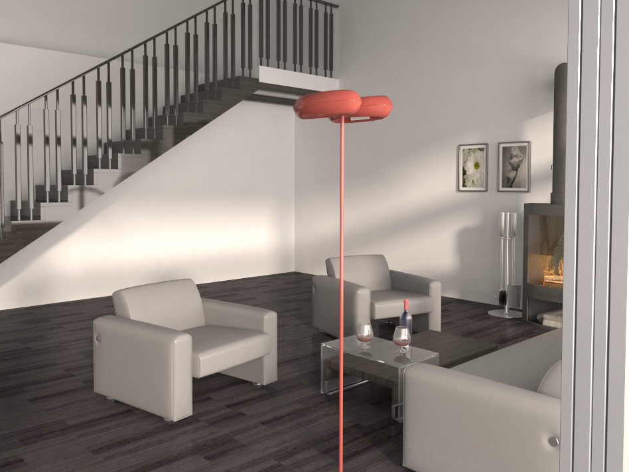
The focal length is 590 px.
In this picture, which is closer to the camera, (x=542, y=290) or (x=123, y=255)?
(x=542, y=290)

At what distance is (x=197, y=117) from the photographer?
7114 millimetres

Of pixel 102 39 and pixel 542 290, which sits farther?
pixel 102 39

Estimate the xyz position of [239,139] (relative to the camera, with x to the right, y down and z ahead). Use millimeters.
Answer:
(-1130, -1454, 8762)

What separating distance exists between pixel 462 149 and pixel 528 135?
2.80 ft

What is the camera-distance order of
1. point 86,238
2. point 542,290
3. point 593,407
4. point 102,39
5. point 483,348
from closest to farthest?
point 593,407, point 483,348, point 542,290, point 86,238, point 102,39

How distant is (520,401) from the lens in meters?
2.49

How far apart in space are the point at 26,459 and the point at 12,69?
4995 mm

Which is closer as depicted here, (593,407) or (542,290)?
(593,407)

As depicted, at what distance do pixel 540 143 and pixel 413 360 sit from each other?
3888mm

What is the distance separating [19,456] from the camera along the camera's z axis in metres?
3.14

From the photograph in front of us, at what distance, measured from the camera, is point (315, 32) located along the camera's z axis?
8372 mm

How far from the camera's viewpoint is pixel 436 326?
551cm

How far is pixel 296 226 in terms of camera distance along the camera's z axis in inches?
377

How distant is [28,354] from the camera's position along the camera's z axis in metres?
4.98

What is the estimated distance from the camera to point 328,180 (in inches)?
354

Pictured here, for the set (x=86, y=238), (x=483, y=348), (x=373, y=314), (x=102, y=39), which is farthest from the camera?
(x=102, y=39)

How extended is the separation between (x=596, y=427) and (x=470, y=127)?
609 centimetres

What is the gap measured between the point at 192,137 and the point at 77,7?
2.36 metres

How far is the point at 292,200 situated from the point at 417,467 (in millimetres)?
6929

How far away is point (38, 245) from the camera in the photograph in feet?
22.7

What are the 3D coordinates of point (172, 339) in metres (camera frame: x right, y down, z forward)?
(-0.83, 0.61, 3.48)

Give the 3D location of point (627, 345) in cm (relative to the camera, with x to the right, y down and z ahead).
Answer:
(73, 26, 139)
